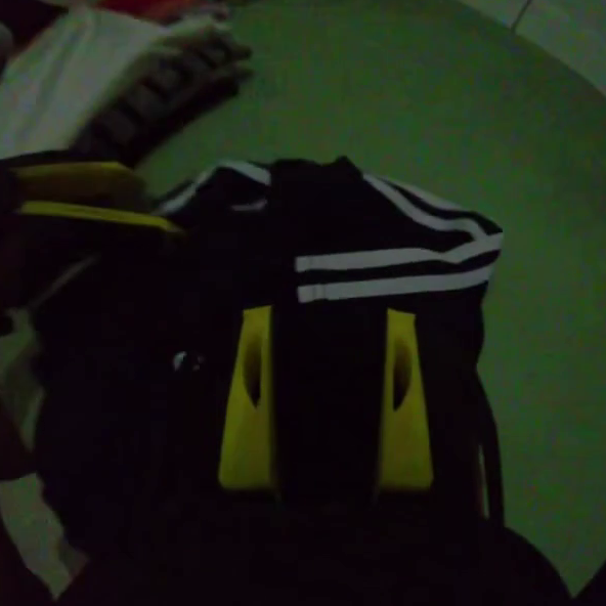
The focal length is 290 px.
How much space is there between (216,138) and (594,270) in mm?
568

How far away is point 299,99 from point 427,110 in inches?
8.00

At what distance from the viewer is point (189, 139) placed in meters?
0.355

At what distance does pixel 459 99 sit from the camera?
40.5cm

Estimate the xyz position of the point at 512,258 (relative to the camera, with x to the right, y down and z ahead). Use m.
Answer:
(0.248, -0.058, 0.288)

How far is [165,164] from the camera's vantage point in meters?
0.341

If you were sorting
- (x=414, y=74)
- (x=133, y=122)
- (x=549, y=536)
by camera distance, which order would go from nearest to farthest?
(x=549, y=536)
(x=133, y=122)
(x=414, y=74)

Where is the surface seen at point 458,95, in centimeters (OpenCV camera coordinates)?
(27.2, -39.0, 41.1)

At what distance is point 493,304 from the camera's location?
0.269 m

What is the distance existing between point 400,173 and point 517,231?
16.9 cm

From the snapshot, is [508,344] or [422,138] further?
[422,138]

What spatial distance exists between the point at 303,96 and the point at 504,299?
40.1cm

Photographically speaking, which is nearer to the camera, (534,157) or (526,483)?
(526,483)

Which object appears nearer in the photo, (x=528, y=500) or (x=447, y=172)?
(x=528, y=500)

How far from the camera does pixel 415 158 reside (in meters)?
0.340

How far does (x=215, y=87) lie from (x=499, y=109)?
1.665ft

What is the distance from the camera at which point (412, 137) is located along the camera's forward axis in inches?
14.00

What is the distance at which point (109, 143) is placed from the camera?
0.286 metres

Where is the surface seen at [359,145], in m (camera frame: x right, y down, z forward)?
(0.070, -0.206, 0.346)

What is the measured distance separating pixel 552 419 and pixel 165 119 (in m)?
0.612

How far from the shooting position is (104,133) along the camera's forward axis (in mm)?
275

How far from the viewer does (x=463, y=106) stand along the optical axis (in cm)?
39.7

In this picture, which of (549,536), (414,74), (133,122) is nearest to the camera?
(549,536)
